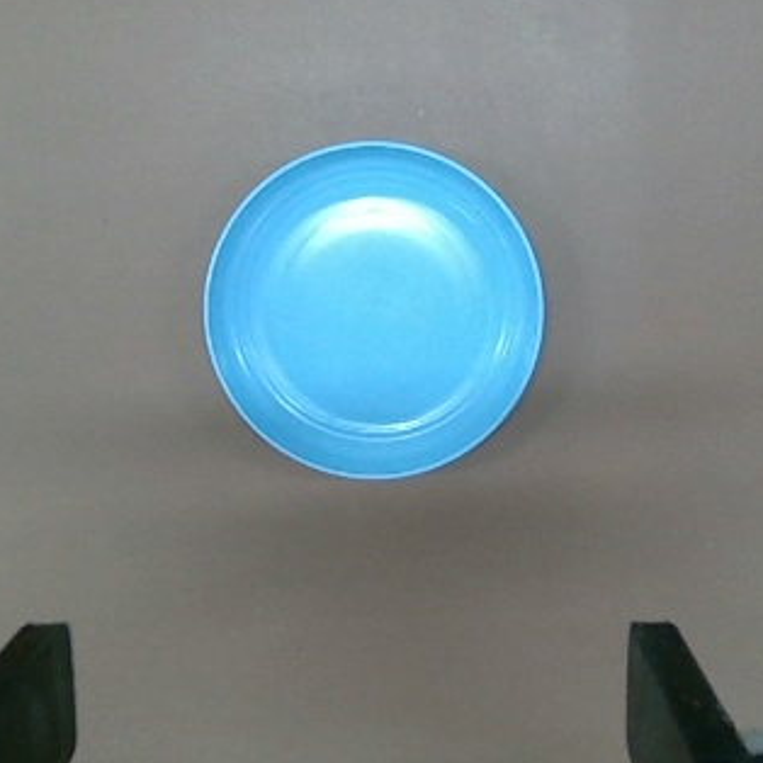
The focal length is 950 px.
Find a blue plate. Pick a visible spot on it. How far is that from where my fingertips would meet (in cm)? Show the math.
Where the fingertips would meet: at (354, 643), depth ≈ 16.4 cm
Blue plate: at (375, 307), depth ≈ 56.7 cm
Forward = object depth − fingertip depth = 56.7 − 16.4 = 40.3 cm
Right of the fingertips ≈ -1.2 cm
Down from the fingertips ≈ -5.0 cm
Straight-line distance = √(forward² + right² + down²) = √(40.3² + (-1.2)² + (-5.0)²) = 40.6 cm
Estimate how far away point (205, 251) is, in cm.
57.2
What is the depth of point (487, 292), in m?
0.56
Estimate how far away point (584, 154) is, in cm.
56.3
